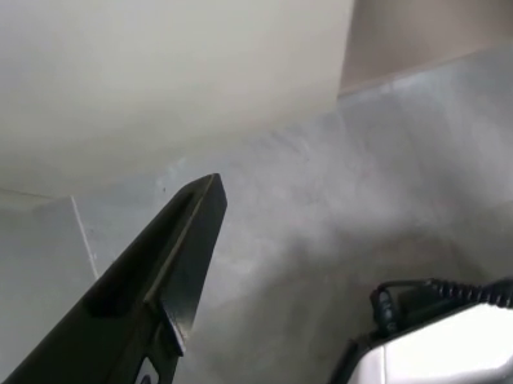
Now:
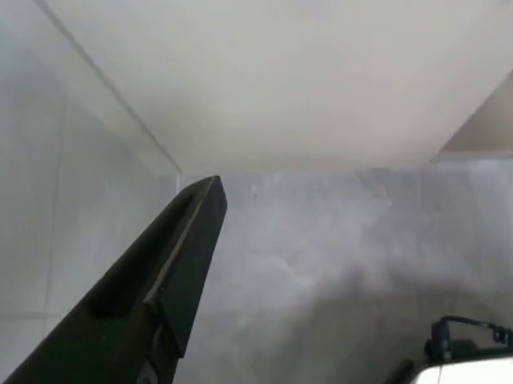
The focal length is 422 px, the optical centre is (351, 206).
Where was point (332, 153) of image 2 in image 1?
[210, 129]
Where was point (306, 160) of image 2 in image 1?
[187, 144]
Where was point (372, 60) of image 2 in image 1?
[142, 24]
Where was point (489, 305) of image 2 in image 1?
[449, 237]
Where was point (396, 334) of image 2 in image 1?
[356, 294]
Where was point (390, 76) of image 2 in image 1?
[191, 36]
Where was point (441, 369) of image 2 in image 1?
[385, 347]
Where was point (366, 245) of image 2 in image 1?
[300, 209]
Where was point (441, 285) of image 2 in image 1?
[392, 229]
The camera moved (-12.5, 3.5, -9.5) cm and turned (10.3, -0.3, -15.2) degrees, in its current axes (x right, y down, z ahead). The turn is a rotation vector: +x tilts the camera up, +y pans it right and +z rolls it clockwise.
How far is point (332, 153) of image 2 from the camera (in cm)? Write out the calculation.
Same point in image 1: (210, 129)
Lens distortion: small
Corrected for the turn = (210, 129) rotated by (-10.3, 0.3, 15.2) degrees = (230, 172)
Shift in x = 230 - 332 = -102 px
Pixels from centre = 230 - 351 = -121 px
Depth = (focal length · move right - pixels from centre · move ahead) / shift = (422 · (-12.5) - (-121) · (-9.5)) / (-102) = (-5275 - 1149.5) / (-102) = -6424.5 / (-102) = 63.0 cm
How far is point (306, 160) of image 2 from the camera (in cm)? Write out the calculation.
Same point in image 1: (187, 144)
Lens distortion: small
Corrected for the turn = (187, 144) rotated by (-10.3, 0.3, 15.2) degrees = (204, 180)
Shift in x = 204 - 306 = -102 px
Pixels from centre = 204 - 351 = -147 px
Depth = (focal length · move right - pixels from centre · move ahead) / shift = (422 · (-12.5) - (-147) · (-9.5)) / (-102) = (-5275 - 1396.5) / (-102) = -6671.5 / (-102) = 65.4 cm
